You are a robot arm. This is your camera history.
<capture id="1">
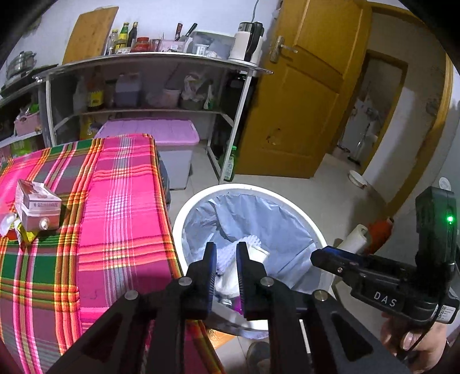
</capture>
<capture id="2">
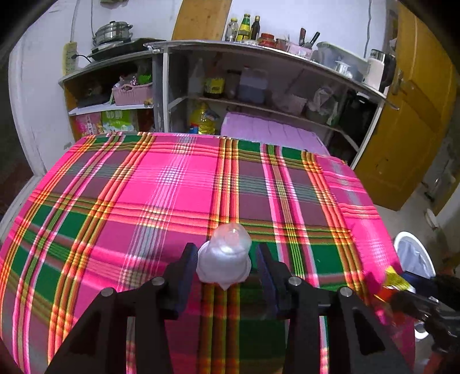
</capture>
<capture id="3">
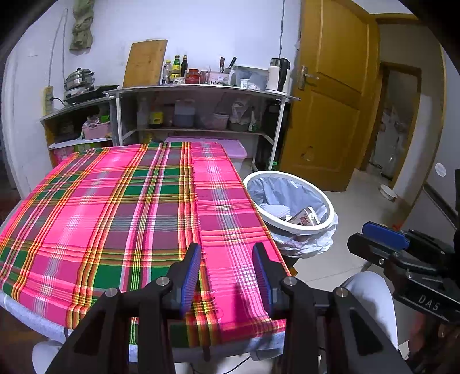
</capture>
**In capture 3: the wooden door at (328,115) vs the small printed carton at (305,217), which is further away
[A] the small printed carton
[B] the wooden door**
[B]

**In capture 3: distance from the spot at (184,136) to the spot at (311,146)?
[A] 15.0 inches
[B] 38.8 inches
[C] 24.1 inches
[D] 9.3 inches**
[B]

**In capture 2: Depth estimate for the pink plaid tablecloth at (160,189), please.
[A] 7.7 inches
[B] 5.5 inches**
[A]

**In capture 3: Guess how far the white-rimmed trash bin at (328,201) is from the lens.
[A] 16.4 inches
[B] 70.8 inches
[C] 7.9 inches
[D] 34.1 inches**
[A]

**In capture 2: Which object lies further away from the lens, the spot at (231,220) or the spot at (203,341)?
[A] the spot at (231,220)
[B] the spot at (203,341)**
[A]

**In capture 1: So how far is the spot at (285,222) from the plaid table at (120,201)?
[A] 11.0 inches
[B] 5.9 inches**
[A]

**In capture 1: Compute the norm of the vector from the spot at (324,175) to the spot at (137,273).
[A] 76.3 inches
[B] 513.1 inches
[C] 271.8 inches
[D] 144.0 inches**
[A]

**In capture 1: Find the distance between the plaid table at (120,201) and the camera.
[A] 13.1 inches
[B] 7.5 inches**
[B]

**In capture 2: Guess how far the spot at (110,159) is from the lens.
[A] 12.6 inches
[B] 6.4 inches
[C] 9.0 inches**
[C]

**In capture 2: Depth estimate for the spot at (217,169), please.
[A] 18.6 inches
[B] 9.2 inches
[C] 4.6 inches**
[B]

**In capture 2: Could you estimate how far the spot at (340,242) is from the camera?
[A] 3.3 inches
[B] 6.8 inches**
[B]

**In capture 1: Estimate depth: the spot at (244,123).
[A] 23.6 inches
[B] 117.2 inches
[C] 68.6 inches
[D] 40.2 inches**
[D]

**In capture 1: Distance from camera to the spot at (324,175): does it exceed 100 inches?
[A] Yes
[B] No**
[B]

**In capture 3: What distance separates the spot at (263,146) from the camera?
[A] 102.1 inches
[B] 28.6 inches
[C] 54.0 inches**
[C]

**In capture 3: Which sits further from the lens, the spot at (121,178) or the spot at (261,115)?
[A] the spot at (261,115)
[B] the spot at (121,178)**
[A]

